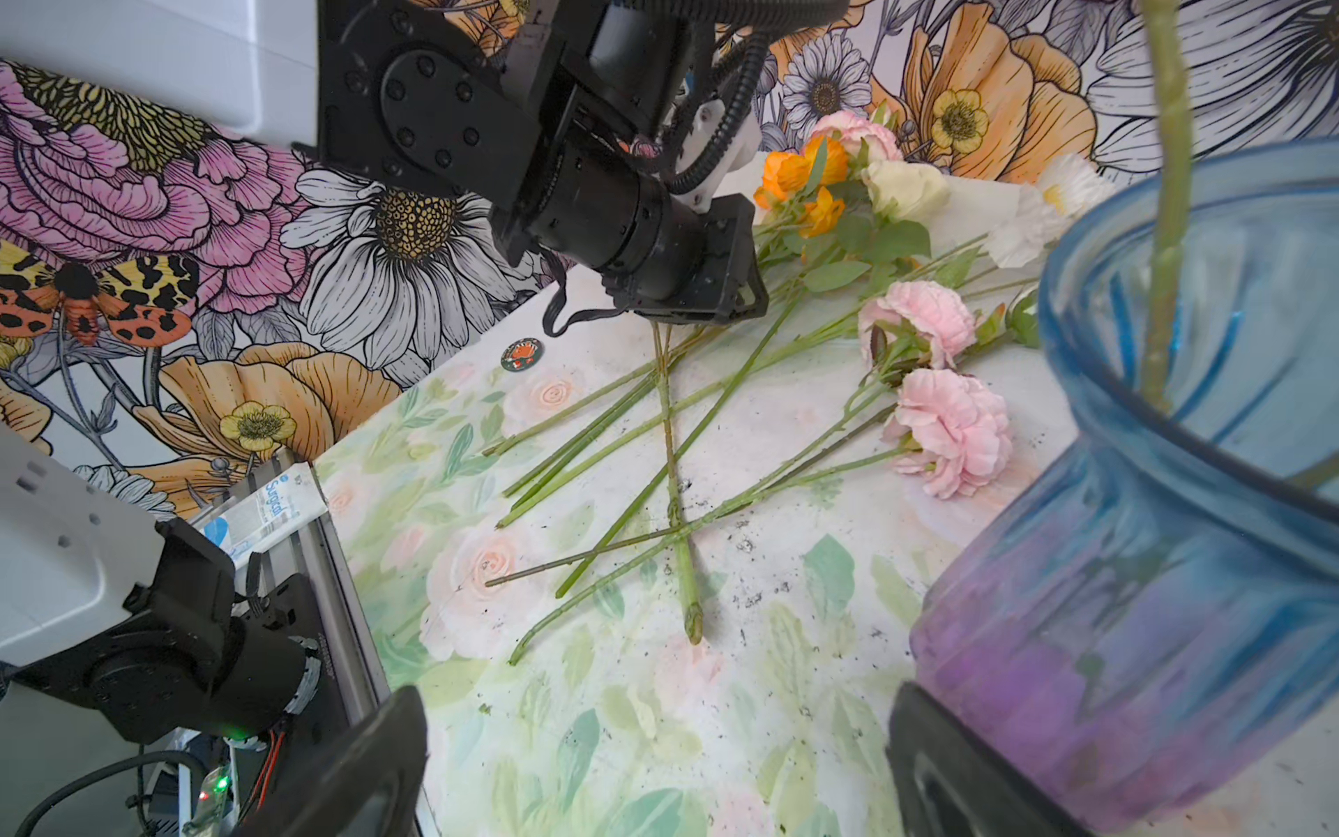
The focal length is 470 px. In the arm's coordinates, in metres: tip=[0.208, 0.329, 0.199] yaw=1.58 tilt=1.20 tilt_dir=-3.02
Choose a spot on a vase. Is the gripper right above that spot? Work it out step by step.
Vase: at (1127, 632)
Where the gripper would land: (761, 808)
Error right in the image ≈ 0.111 m
Error up in the image ≈ 0.019 m
Image right, in the arm's axes = (cos(yaw), sin(yaw)) = (cos(1.58), sin(1.58)) = (-0.009, 1.000)
Image up, in the arm's axes = (-sin(yaw), cos(yaw)) = (-1.000, -0.009)
Move = error right × image right + error up × image up = 0.111 × (-0.009, 1.000) + 0.019 × (-1.000, -0.009) = (-0.020, 0.111) m
Target = tip + move = (0.208, 0.329) + (-0.020, 0.111) = (0.188, 0.440) m
Length of the move = √((-0.020)² + 0.111²) = 0.113 m
Lined up (within 0.02 m)? 0.113 ≥ 0.02, so no
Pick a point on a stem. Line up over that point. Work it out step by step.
Stem: at (1164, 245)
Where the gripper would land: (761, 808)
Error right in the image ≈ 0.125 m
Error up in the image ≈ 0.075 m
Image right, in the arm's axes = (cos(yaw), sin(yaw)) = (cos(1.58), sin(1.58)) = (-0.009, 1.000)
Image up, in the arm's axes = (-sin(yaw), cos(yaw)) = (-1.000, -0.009)
Move = error right × image right + error up × image up = 0.125 × (-0.009, 1.000) + 0.075 × (-1.000, -0.009) = (-0.076, 0.124) m
Target = tip + move = (0.208, 0.329) + (-0.076, 0.124) = (0.132, 0.453) m
Length of the move = √((-0.076)² + 0.124²) = 0.145 m
Lined up before moving (within 0.02 m)? 0.145 ≥ 0.02, so no
